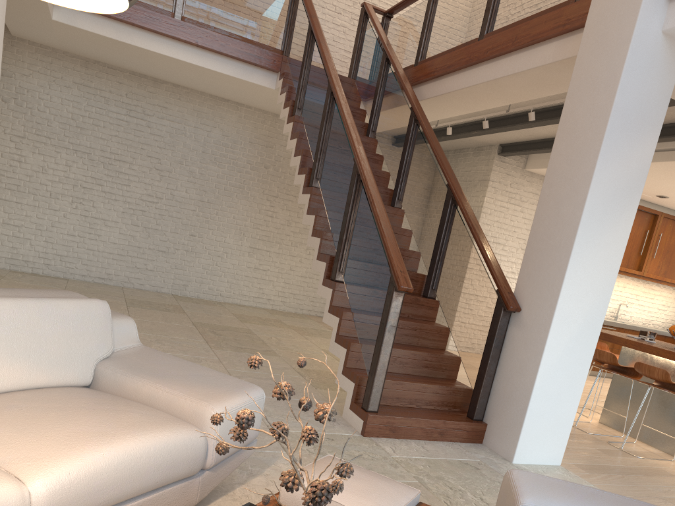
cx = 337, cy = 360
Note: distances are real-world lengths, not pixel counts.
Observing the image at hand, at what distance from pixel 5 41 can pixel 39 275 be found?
2.85m

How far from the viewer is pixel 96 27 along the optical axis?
615 centimetres

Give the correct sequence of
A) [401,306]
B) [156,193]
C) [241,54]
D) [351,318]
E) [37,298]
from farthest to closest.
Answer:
[156,193]
[241,54]
[351,318]
[401,306]
[37,298]

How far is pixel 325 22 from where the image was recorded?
833 cm

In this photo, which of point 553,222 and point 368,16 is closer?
point 553,222

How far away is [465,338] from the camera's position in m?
4.52

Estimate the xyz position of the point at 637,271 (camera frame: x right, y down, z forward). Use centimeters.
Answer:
(483, -143, 925)

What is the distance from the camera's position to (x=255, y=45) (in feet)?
22.0

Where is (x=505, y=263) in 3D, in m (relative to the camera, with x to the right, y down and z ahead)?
(2.54, -1.46, 8.71)

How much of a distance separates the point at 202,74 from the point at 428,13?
2740mm

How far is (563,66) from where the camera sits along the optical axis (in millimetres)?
4384

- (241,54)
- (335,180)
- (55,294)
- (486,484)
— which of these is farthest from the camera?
(241,54)

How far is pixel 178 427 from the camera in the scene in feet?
7.21

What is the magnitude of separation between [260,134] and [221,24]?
193 cm

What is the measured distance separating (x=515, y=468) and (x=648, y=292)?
301 inches

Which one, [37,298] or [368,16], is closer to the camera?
[37,298]

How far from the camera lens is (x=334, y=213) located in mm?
4921

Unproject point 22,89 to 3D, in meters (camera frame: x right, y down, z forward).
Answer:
(-3.95, -3.40, 7.21)

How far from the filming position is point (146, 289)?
8.37m

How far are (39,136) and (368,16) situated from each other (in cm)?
442

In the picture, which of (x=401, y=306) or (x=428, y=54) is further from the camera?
(x=428, y=54)

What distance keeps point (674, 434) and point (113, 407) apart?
4.87 m

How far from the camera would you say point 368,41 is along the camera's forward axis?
692 centimetres
